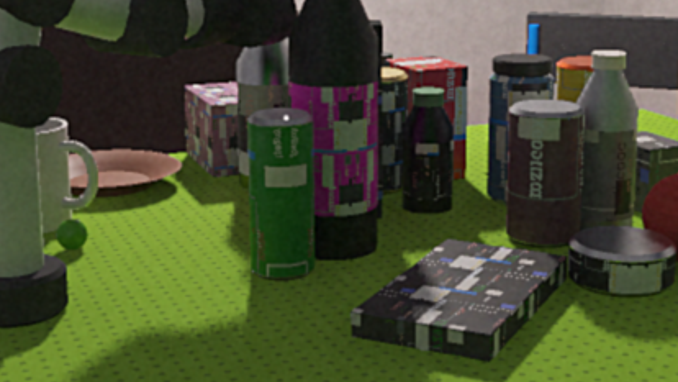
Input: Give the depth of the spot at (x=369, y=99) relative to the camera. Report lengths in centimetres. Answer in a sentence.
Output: The depth is 101.6 centimetres.
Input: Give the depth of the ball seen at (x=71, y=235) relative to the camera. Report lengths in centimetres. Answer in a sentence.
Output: The depth is 105.6 centimetres.
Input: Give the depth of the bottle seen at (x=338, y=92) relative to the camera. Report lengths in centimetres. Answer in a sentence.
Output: The depth is 99.9 centimetres.
